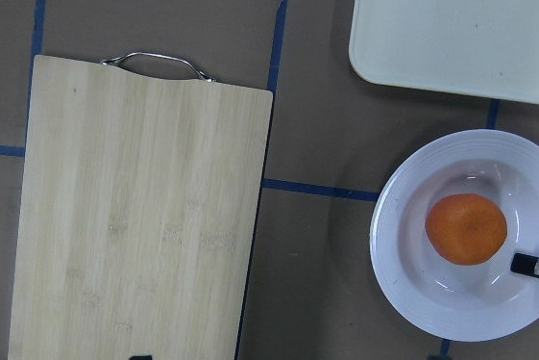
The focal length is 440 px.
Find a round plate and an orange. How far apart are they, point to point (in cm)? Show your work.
Round plate: pixel (479, 302), depth ≈ 49.6 cm
Orange: pixel (464, 223), depth ≈ 42.9 cm
Difference in the image plane ≈ 10.3 cm
Depth difference = 49.6 − 42.9 = 6.7 cm
Total distance = √(difference in the image plane² + depth difference²) = √(10.3² + 6.7²) = 12.3 cm
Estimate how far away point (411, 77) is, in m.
0.471
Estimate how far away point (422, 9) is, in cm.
46.2
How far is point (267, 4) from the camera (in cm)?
45.7
